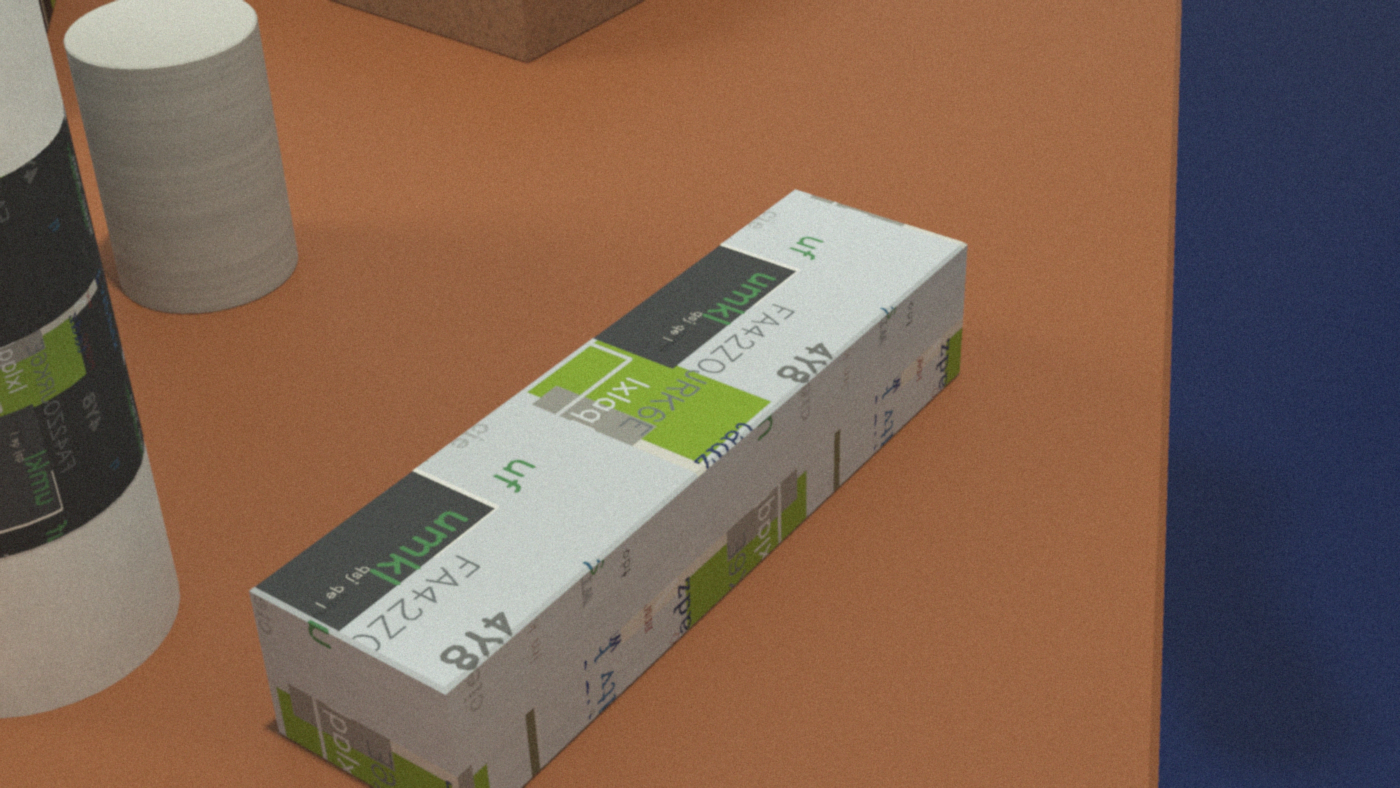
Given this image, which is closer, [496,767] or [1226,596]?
[496,767]

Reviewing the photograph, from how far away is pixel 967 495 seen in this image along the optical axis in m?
0.432

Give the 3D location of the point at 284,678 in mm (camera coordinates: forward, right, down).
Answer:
(362, -79, 54)

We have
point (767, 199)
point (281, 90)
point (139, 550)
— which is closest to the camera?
point (139, 550)

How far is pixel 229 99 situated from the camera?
0.479m

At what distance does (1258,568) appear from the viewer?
158.8cm

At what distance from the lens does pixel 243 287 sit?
50.6cm

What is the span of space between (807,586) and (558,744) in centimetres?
7.0

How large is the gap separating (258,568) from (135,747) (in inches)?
2.20

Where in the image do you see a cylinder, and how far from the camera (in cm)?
(184, 151), 47.9 cm

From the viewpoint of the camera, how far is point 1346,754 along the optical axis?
1.412 metres

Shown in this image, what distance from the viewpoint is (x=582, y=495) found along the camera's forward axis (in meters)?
0.374

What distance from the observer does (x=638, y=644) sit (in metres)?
0.381

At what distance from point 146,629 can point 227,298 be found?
0.135 m

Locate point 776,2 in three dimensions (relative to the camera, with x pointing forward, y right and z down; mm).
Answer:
(665, 27, -137)

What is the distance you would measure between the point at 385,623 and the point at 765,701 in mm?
81

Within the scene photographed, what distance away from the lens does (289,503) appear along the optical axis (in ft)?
1.433

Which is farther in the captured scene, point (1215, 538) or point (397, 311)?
point (1215, 538)
